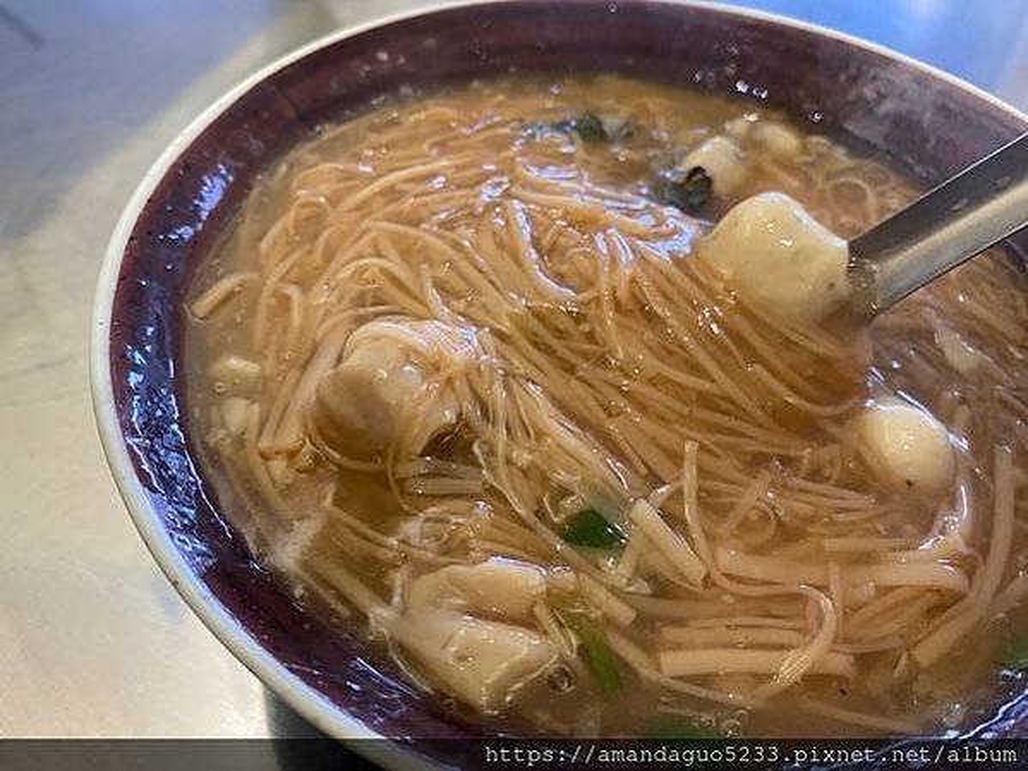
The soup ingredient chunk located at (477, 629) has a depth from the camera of 255 millimeters.
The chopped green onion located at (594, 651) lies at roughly 259 millimeters from the camera.
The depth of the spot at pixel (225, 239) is 313 millimeters.
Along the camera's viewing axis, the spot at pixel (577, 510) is 276 millimeters out.
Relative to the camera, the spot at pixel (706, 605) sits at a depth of 268 millimeters.
